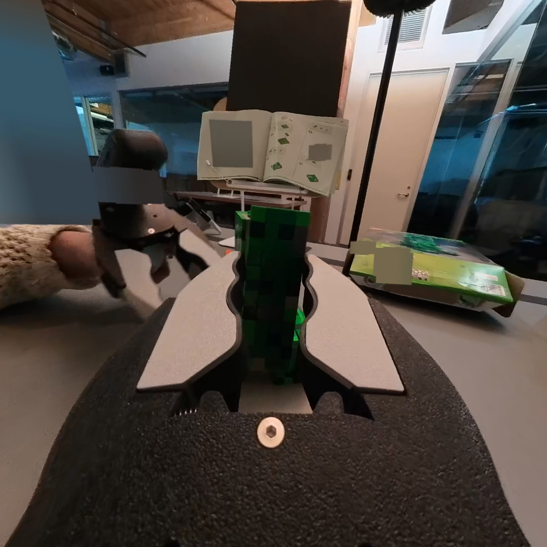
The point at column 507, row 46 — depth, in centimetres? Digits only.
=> 252.0
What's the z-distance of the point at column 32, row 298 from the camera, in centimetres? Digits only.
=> 28.5
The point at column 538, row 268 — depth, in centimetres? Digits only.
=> 253.9
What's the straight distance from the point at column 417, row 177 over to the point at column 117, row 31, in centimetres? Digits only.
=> 584.4
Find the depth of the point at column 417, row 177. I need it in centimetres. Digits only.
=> 331.1
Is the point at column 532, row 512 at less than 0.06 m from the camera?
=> No.
